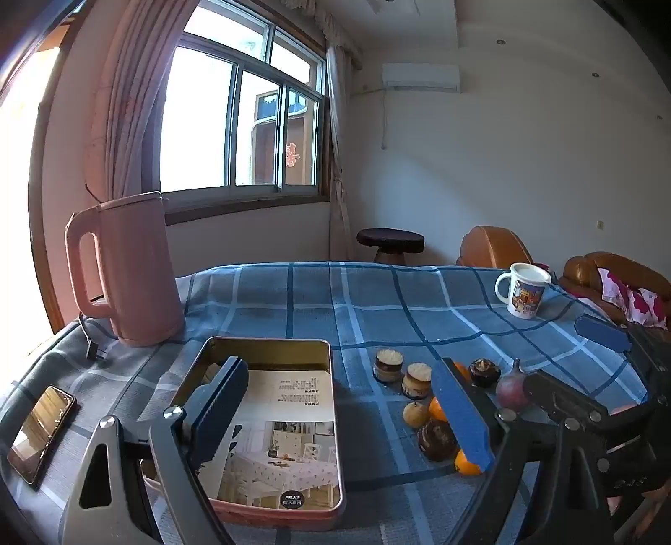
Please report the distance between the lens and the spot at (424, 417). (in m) 0.22
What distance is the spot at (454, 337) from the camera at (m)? 0.38
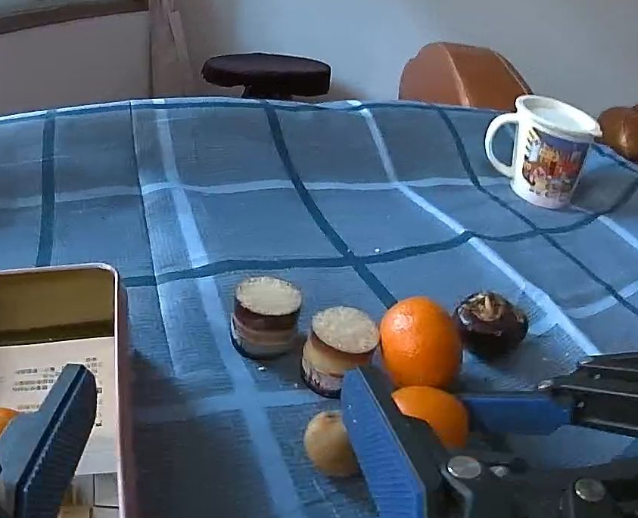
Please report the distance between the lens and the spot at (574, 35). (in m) 2.15
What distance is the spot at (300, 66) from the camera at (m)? 2.09
